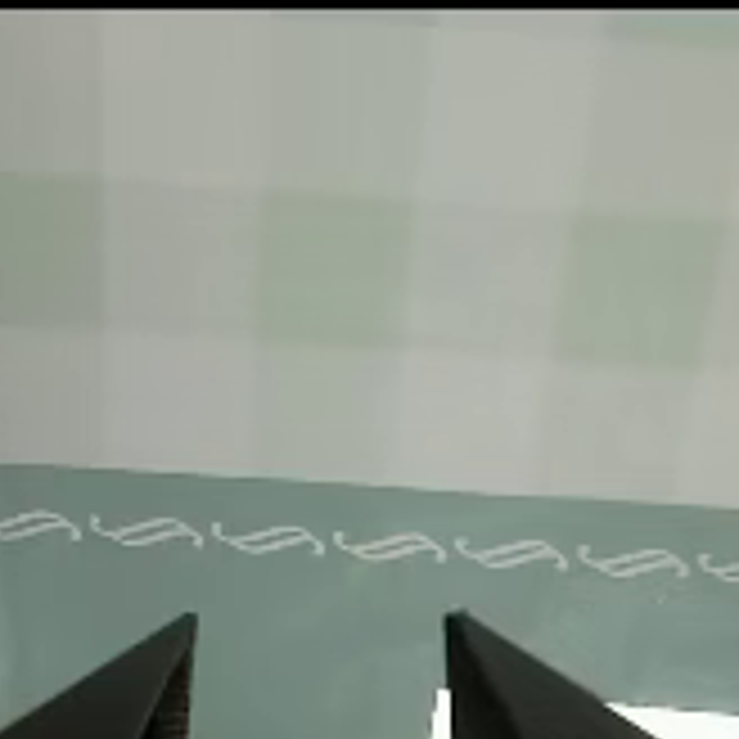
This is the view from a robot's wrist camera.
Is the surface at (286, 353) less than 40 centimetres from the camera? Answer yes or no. Yes
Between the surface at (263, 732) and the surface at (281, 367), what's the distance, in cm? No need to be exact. 13 centimetres
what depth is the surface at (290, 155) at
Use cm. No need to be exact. 27 centimetres
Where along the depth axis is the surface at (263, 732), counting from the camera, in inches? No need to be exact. 13 inches
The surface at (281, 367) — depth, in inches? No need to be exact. 11 inches
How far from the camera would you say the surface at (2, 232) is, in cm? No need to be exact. 27 centimetres
